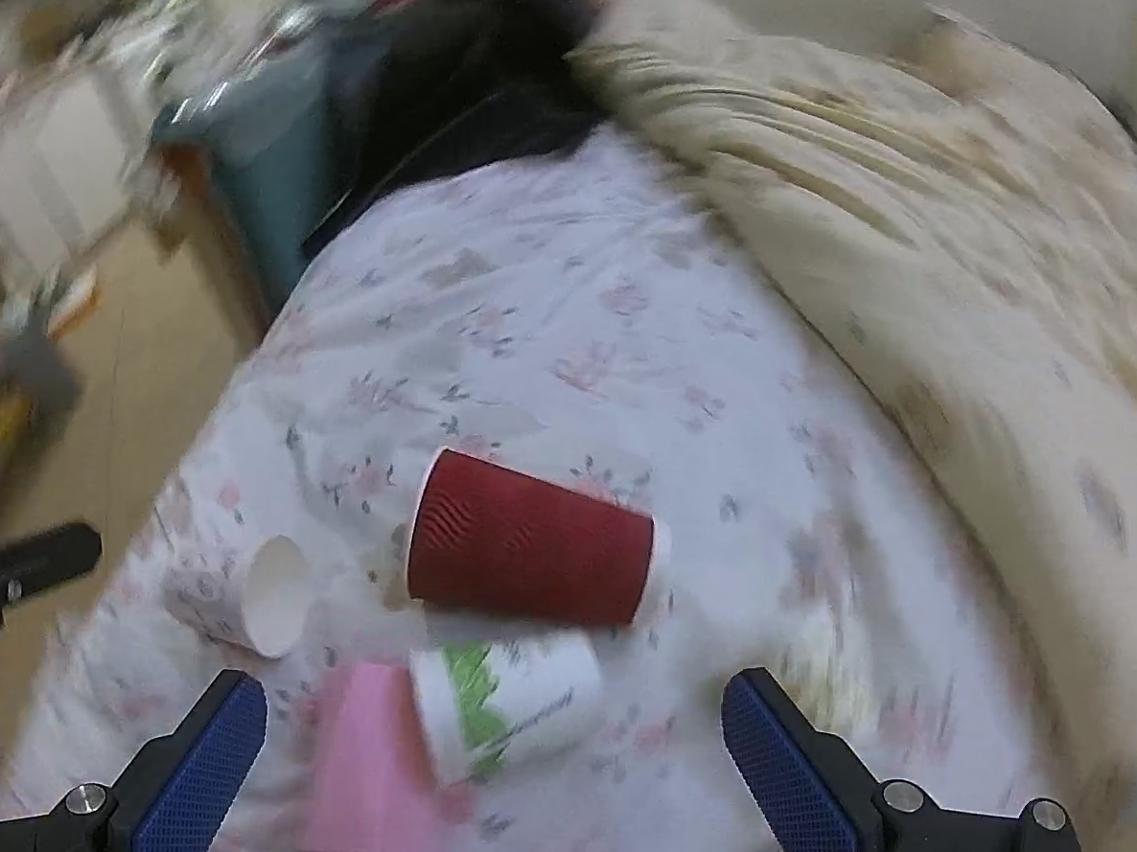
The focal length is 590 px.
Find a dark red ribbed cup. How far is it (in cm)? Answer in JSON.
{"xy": [503, 541], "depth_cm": 28.9}
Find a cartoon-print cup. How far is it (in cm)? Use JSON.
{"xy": [493, 705], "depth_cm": 24.7}
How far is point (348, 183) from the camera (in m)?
0.534
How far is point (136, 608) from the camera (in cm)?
34.2
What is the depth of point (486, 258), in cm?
51.0
